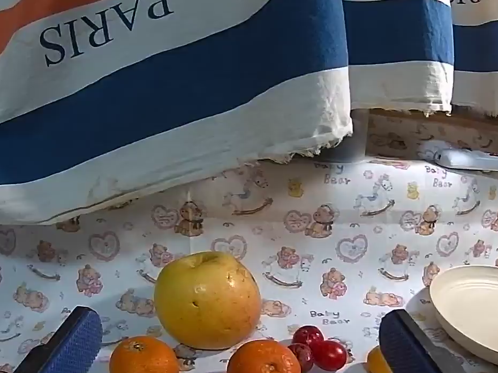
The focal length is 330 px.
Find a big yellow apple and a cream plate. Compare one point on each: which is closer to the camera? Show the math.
Big yellow apple: at (205, 295), depth ≈ 24.0 cm
Cream plate: at (491, 310), depth ≈ 26.9 cm
Depths: 24.0 < 26.9
Closer: big yellow apple
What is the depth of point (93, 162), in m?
0.247
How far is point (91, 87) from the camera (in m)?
0.241
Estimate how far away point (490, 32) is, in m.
0.259
